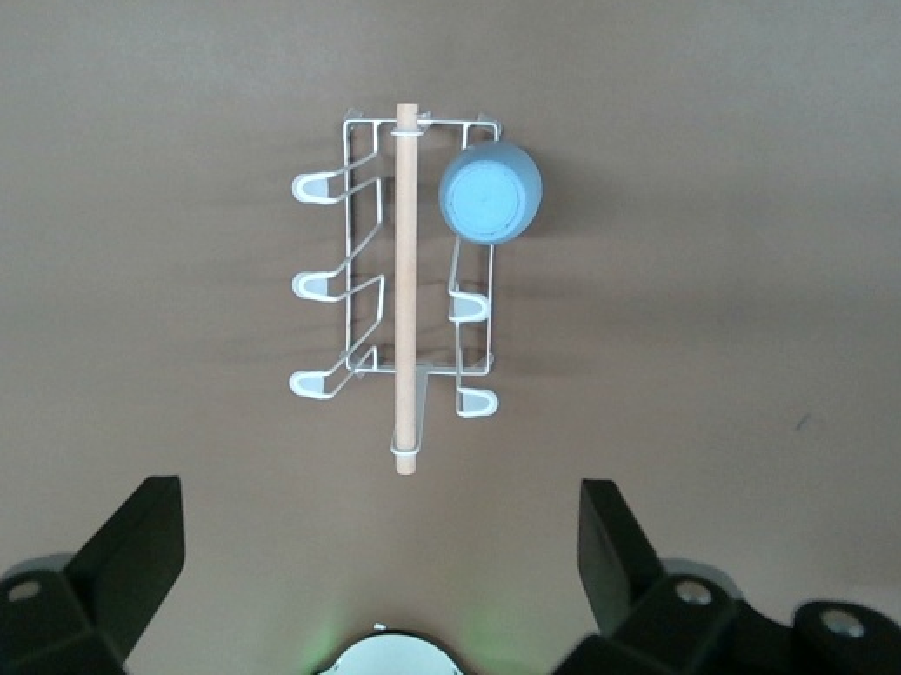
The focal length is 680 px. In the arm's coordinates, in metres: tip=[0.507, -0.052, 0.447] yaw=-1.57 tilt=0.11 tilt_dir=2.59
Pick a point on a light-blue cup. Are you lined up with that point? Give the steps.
Light-blue cup: pixel (493, 183)
Going straight down, the gripper lands at: (441, 242)
Offset right in the image: about 0.038 m
Offset up in the image: about 0.062 m
Image right, in the arm's axes = (cos(yaw), sin(yaw)) = (cos(-1.57), sin(-1.57)) = (0.001, -1.000)
Image up, in the arm's axes = (-sin(yaw), cos(yaw)) = (1.000, 0.001)
Move = offset right * image right + offset up * image up = 0.038 * (0.001, -1.000) + 0.062 * (1.000, 0.001) = (0.062, -0.038) m
Target = tip + move = (0.507, -0.052) + (0.062, -0.038) = (0.569, -0.090) m
Distance to move = sqrt(0.062^2 + (-0.038)^2) = 0.073 m
Lined up (within 0.02 m)? 0.073 >= 0.02, so no
